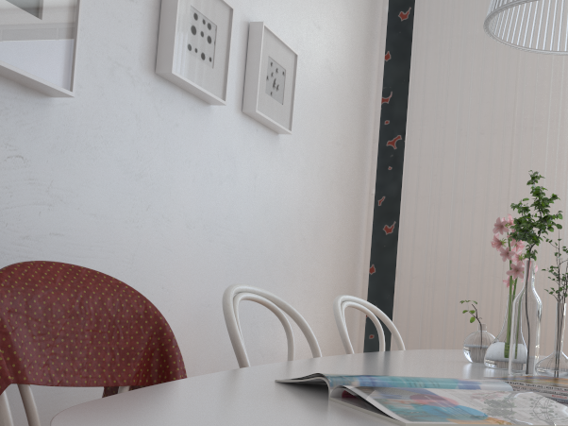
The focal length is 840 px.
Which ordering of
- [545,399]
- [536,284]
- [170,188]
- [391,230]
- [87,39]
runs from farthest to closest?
[391,230] → [536,284] → [170,188] → [87,39] → [545,399]

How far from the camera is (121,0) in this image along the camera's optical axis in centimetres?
193

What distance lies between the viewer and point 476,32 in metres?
3.74

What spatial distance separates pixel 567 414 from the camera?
935mm

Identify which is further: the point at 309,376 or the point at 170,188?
the point at 170,188

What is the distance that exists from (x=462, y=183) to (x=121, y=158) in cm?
211

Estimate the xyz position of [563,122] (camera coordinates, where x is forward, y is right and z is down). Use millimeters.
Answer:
(3557, 1198, -388)

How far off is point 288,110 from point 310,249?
618mm

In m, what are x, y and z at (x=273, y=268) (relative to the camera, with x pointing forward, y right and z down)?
(2.82, -0.04, 0.19)

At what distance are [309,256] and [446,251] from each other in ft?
2.73

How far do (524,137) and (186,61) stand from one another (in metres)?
1.96

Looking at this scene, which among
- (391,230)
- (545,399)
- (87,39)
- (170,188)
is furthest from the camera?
(391,230)

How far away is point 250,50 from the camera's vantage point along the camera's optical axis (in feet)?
8.41

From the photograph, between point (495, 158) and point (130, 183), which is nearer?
point (130, 183)

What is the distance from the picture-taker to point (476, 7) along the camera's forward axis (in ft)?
12.3

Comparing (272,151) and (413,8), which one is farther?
(413,8)

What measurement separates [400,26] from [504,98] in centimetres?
63

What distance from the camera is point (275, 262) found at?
9.31 ft

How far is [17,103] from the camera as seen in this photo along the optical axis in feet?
5.28

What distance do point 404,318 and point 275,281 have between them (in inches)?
42.1

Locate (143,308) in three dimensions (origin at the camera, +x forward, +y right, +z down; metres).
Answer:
(1.51, -0.25, 0.17)

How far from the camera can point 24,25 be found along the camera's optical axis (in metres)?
1.55

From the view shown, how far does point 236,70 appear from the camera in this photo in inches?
98.6
